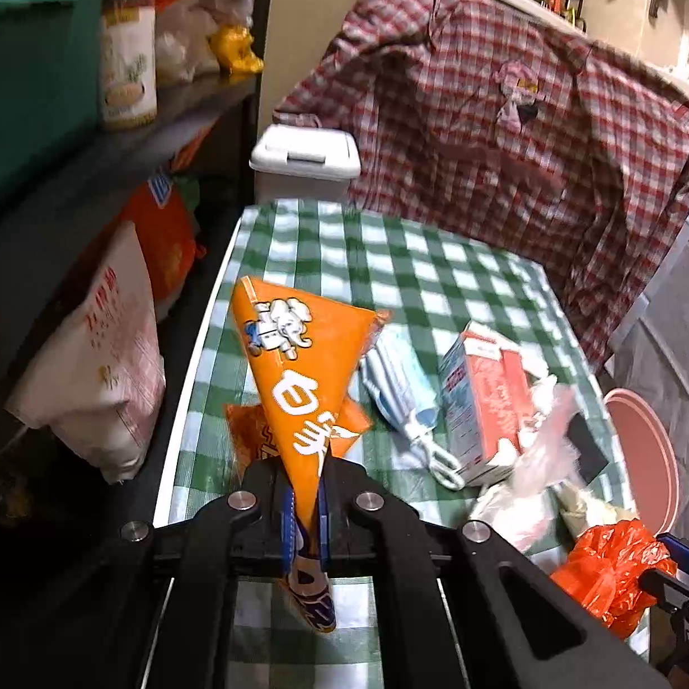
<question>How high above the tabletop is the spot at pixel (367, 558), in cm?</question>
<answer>Relative to the tabletop, the height of the spot at pixel (367, 558) is 15.6cm.</answer>
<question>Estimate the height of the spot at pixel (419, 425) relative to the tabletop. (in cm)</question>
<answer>The spot at pixel (419, 425) is 2.4cm above the tabletop.</answer>
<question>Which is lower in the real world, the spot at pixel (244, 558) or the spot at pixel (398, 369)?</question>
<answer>Of the spot at pixel (244, 558) and the spot at pixel (398, 369), the spot at pixel (398, 369) is lower.</answer>
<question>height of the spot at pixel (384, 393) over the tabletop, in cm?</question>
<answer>Relative to the tabletop, the height of the spot at pixel (384, 393) is 1.7cm.</answer>
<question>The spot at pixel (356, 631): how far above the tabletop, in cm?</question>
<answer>The spot at pixel (356, 631) is 0.0cm above the tabletop.</answer>
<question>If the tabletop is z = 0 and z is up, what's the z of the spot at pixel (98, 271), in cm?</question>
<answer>Measured up from the tabletop, the spot at pixel (98, 271) is at 2.4cm.</answer>
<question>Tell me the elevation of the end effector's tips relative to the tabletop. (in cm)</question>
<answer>The tool tip's height over the tabletop is 10.7cm.</answer>
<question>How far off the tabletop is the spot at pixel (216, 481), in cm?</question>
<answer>Relative to the tabletop, the height of the spot at pixel (216, 481) is 0.0cm.</answer>
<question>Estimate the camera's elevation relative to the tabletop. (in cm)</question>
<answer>The lens's height over the tabletop is 23.0cm.</answer>
